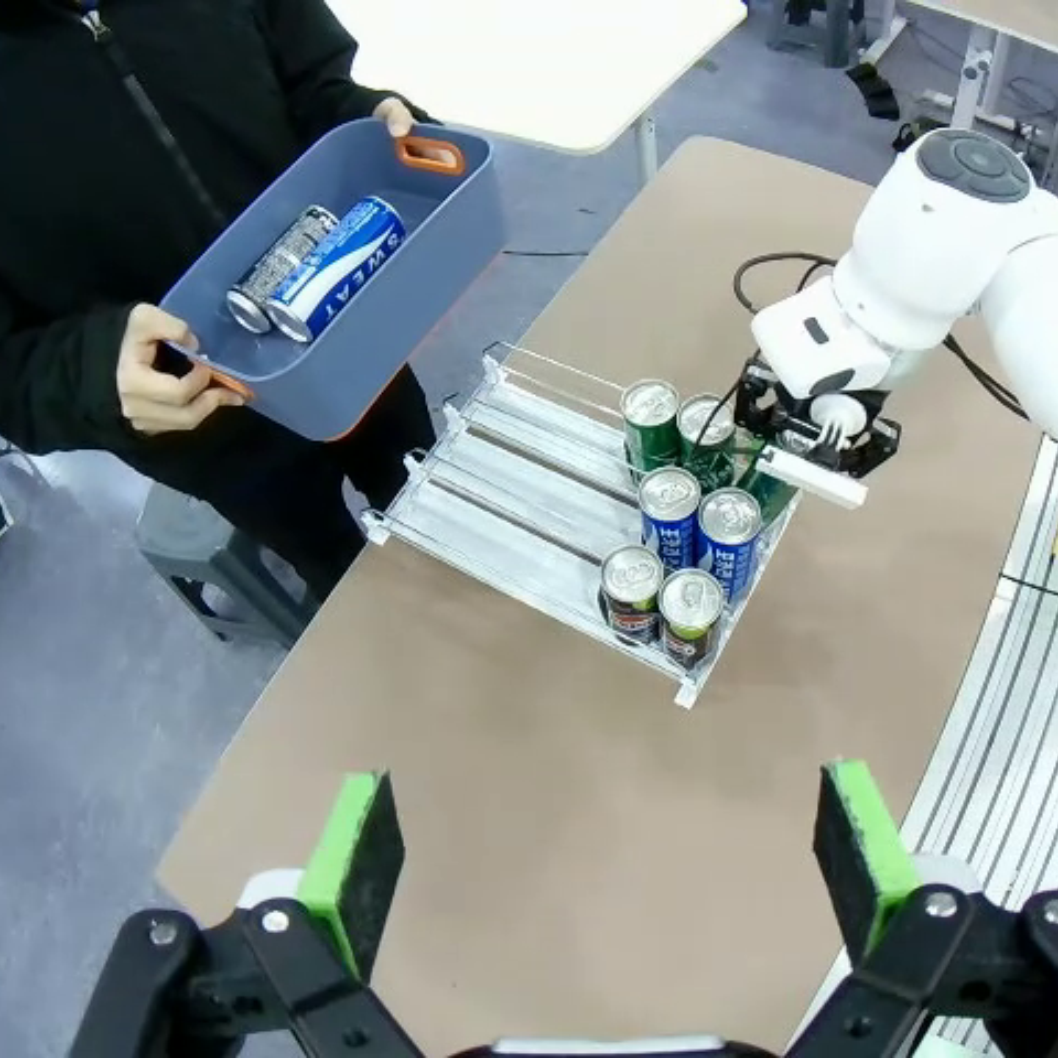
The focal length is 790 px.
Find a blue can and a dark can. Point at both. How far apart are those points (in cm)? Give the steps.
Blue can: at (730, 516), depth ≈ 63.2 cm
Dark can: at (691, 596), depth ≈ 62.2 cm
Gap across the image ≈ 7.1 cm
Depth gap = 63.2 - 62.2 = 1.0 cm
Total distance = sqrt(gap across the image^2 + depth gap^2) = sqrt(7.1^2 + 1.0^2) = 7.2 cm
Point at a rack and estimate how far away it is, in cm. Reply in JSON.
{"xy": [521, 497], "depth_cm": 81.6}
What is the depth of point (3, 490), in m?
2.040
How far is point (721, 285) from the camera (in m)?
0.928
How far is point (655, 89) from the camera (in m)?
1.150
